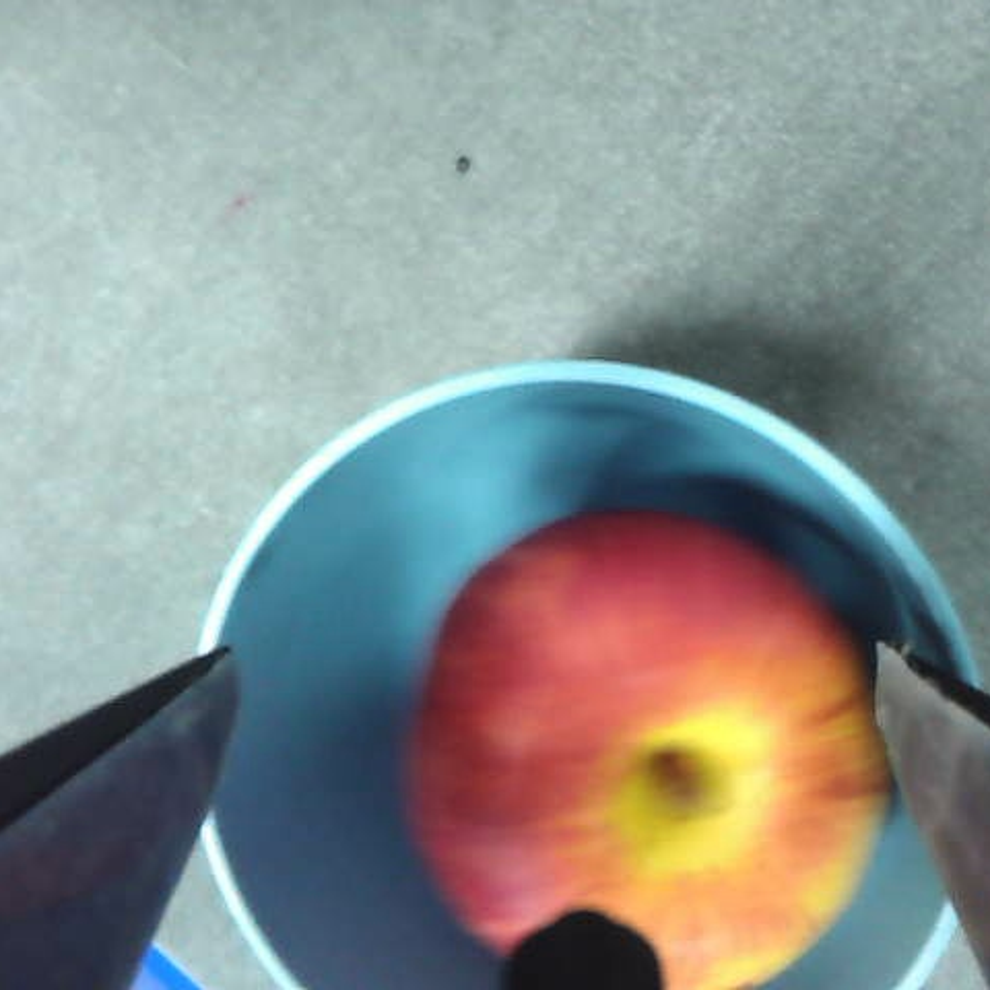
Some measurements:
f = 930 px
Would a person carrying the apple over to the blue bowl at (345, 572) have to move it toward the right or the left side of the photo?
Left
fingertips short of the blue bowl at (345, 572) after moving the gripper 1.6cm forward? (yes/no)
Yes
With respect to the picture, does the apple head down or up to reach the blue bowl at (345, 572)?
Up
